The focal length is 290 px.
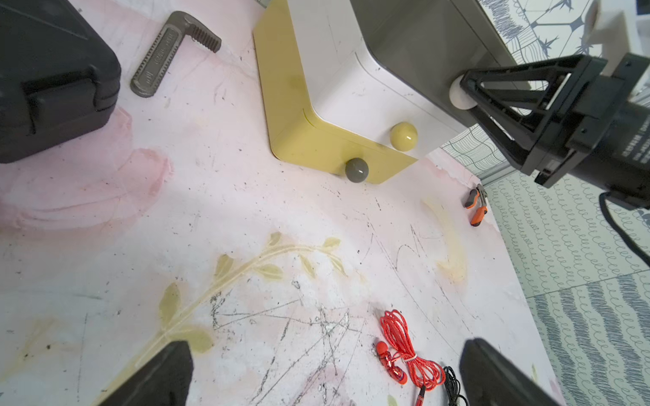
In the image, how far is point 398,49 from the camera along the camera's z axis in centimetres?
21.5

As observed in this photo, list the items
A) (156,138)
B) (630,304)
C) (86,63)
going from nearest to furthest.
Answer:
1. (86,63)
2. (156,138)
3. (630,304)

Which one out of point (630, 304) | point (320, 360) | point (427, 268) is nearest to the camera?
point (320, 360)

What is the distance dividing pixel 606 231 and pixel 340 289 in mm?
739

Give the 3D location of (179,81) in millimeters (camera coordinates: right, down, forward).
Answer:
(-139, -109, 272)

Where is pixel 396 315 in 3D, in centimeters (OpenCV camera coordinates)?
(8.4, 12.3, 33.8)

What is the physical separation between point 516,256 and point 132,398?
0.936 metres

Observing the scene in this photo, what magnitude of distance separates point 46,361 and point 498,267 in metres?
0.728

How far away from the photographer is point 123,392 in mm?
72

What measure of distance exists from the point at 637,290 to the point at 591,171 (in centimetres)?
65.6

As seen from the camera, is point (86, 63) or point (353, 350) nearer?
point (86, 63)

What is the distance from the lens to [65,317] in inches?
6.32

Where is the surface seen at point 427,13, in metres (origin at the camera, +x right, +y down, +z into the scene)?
(0.071, -0.123, 0.194)

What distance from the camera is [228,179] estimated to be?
26.6cm

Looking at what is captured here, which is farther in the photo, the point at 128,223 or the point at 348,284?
the point at 348,284

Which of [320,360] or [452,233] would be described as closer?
[320,360]

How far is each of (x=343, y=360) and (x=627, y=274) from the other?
0.735 m

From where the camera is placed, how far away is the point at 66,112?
0.160 m

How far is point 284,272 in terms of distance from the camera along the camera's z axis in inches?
10.50

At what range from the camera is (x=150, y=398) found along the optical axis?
0.249ft

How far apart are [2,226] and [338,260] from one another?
25.5cm

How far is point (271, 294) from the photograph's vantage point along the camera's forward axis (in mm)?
250

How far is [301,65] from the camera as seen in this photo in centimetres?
28.7
